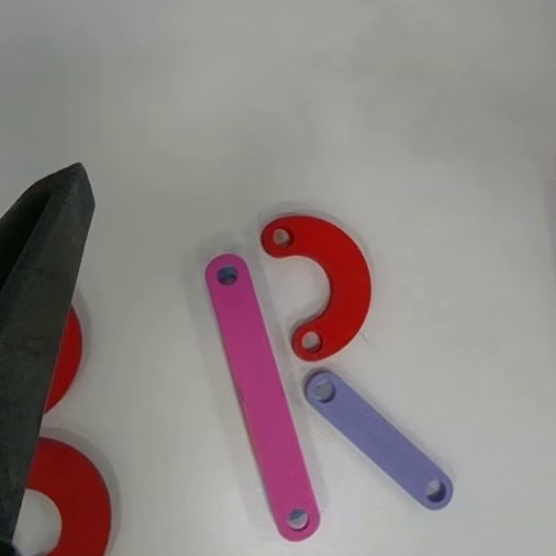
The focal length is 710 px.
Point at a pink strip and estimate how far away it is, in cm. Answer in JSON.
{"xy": [274, 440], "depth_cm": 31.5}
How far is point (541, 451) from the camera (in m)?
0.348
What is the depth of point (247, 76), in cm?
34.5
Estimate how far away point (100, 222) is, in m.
0.323
